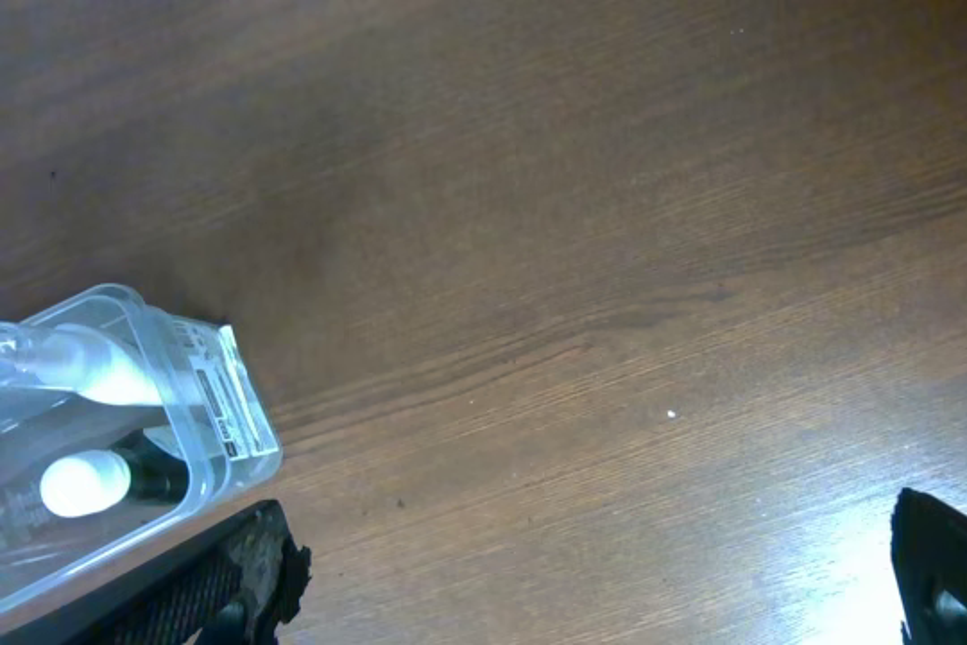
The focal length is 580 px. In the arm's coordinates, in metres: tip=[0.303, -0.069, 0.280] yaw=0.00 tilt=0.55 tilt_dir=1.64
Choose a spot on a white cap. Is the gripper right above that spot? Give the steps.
White cap: pixel (85, 482)
Spot straight below the gripper: (589, 428)
Gap right in the image ≈ -0.245 m
Gap up in the image ≈ -0.023 m
Image right, in the arm's axes = (cos(yaw), sin(yaw)) = (cos(0.00), sin(0.00)) = (1.000, 0.000)
Image up, in the arm's axes = (-sin(yaw), cos(yaw)) = (0.000, 1.000)
Move = gap right × image right + gap up × image up = -0.245 × (1.000, 0.000) + (-0.023) × (0.000, 1.000) = (-0.245, -0.023) m
New position = tip + move = (0.303, -0.069) + (-0.245, -0.023) = (0.058, -0.092) m
Length of the move = √((-0.245)² + (-0.023)²) = 0.246 m
Lined up (within 0.02 m)? 0.246 ≥ 0.02, so no
